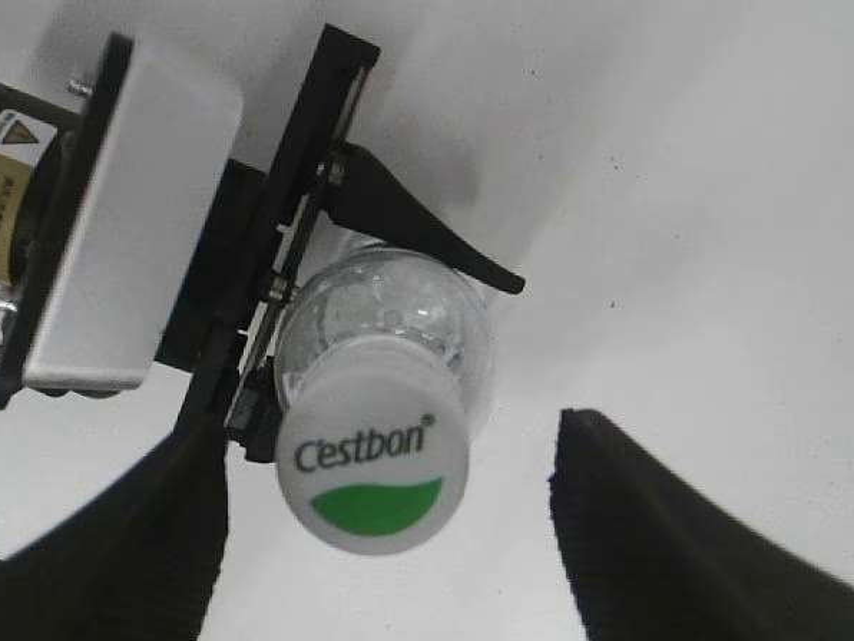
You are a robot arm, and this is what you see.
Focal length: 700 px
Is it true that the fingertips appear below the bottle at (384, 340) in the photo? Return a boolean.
True

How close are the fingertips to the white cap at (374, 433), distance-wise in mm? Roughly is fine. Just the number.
15

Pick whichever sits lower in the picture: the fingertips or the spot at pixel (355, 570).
The spot at pixel (355, 570)

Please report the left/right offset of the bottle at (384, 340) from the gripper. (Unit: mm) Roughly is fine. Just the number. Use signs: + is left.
1

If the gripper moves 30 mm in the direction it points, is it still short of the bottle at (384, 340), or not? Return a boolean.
False

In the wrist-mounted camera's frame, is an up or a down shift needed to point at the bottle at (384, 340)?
up

